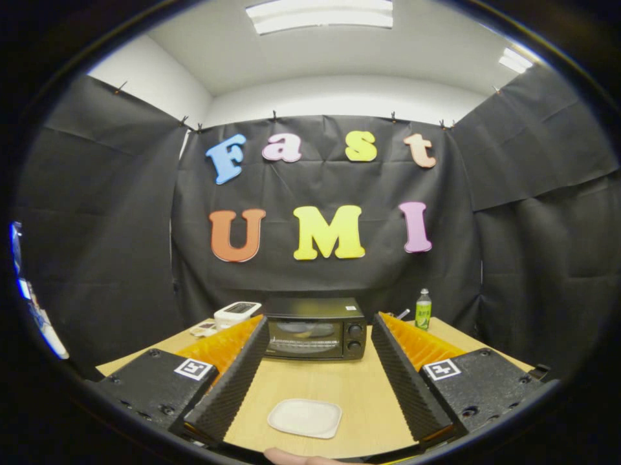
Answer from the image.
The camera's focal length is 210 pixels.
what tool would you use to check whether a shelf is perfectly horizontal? a spirit level
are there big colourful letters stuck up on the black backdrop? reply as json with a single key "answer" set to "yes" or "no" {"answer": "yes"}
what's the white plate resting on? the wooden table
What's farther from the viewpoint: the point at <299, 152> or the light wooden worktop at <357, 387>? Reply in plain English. the point at <299, 152>
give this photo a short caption robot gripper facing a tabletop oven
